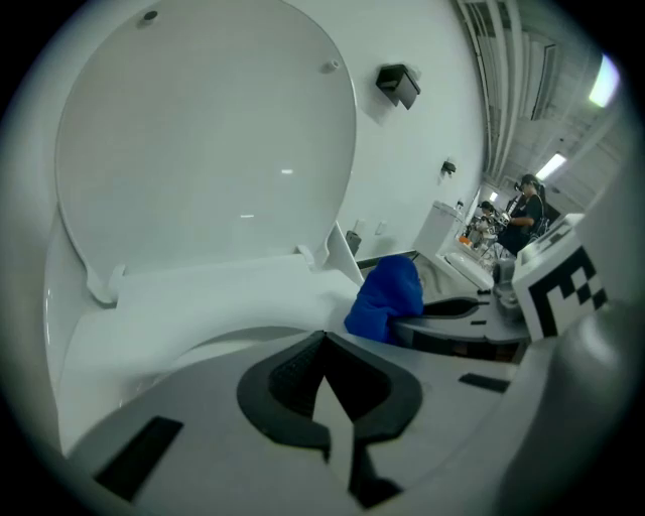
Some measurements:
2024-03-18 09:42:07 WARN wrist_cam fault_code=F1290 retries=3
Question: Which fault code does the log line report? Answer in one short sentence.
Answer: The log line reports fault code F1290.

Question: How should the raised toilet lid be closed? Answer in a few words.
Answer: Lower it slowly, without slamming.

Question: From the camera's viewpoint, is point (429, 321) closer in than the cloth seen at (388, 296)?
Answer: yep

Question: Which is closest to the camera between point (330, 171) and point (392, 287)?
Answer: point (392, 287)

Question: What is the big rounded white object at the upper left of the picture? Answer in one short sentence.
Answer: It is a raised toilet lid.

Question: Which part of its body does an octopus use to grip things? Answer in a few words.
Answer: The suckers on its arms

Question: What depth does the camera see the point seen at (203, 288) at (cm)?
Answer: 13.1

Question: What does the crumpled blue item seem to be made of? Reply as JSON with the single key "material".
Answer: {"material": "fabric"}

